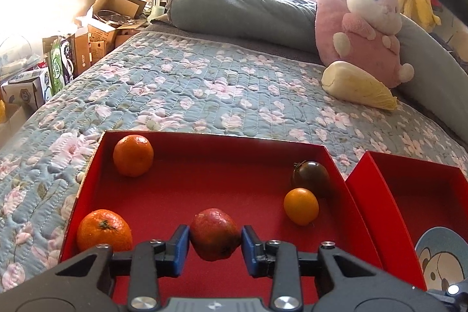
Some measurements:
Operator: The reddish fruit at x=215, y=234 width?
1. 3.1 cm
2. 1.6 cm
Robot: 1. 3.1 cm
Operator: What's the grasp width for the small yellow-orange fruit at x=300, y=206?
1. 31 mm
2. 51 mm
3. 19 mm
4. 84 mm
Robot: 1. 31 mm
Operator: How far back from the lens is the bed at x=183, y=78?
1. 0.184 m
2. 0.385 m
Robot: 2. 0.385 m
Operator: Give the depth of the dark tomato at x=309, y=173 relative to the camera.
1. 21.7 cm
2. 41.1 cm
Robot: 1. 21.7 cm
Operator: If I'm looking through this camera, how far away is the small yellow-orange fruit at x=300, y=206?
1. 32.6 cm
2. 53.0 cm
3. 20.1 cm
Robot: 3. 20.1 cm
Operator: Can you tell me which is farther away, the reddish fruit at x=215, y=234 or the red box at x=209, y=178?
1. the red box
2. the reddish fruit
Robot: 1. the red box
